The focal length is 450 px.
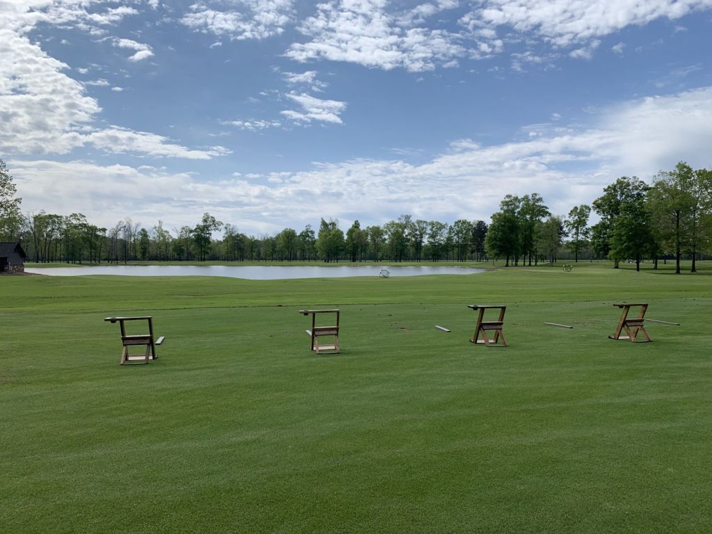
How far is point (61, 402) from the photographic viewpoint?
778 centimetres

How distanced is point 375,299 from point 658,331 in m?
15.2

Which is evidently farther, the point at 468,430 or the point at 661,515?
the point at 468,430

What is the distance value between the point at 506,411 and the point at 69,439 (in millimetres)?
6457

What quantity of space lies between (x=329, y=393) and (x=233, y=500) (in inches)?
143

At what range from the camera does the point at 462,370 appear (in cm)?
997

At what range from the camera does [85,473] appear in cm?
529

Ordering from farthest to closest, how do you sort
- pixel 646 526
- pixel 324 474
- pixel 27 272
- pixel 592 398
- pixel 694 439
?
1. pixel 27 272
2. pixel 592 398
3. pixel 694 439
4. pixel 324 474
5. pixel 646 526

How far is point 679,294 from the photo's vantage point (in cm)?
3041

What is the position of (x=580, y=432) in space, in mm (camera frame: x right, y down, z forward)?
(3204, 2362, 6465)

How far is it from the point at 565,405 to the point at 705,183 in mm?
73466

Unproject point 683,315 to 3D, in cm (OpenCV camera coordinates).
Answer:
(1374, 202, 1902)

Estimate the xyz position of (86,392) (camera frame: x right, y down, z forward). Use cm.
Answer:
(-500, 233, 842)

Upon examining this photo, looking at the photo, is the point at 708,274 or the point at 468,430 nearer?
the point at 468,430

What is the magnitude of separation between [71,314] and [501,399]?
64.2ft

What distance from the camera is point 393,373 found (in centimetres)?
977

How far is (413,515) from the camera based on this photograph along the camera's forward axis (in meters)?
4.46

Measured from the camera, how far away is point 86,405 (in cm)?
768

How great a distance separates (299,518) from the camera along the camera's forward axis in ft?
14.4

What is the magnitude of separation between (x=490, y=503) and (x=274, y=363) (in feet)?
22.2

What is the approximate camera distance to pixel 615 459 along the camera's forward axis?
5609 millimetres

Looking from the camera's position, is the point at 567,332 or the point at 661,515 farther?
the point at 567,332

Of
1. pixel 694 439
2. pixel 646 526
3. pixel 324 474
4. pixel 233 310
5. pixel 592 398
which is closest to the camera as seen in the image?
pixel 646 526
